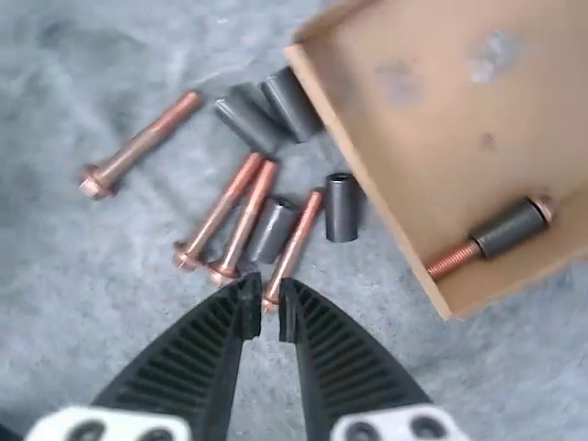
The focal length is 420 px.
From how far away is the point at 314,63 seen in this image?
21.6 centimetres

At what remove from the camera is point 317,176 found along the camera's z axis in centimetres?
23.5

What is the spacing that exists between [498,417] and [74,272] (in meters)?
0.300

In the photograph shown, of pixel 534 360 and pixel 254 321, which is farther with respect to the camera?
pixel 534 360

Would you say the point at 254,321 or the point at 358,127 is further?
the point at 358,127

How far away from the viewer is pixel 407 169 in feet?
0.770

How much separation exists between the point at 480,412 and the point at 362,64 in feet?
0.818

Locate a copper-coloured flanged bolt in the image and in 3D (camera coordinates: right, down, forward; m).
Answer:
(294, 239), at (0.002, 0.012, 0.237)

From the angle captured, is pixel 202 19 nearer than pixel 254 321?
No

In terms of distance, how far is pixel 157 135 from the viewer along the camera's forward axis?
222mm

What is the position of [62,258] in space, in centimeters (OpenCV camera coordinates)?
(-13.2, 2.4, 24.1)

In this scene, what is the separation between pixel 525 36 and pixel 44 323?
31.8cm

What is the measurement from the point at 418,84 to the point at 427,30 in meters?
0.027

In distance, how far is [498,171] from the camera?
23.7cm

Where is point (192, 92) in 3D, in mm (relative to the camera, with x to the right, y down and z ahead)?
(-51, -66, 219)

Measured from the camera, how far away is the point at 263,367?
0.889 ft

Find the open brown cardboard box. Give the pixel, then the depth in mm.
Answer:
(432,129), 228 mm

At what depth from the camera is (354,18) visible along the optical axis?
8.32 inches

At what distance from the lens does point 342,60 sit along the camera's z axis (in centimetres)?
21.6

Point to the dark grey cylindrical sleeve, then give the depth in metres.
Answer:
[340, 207], 0.227 metres
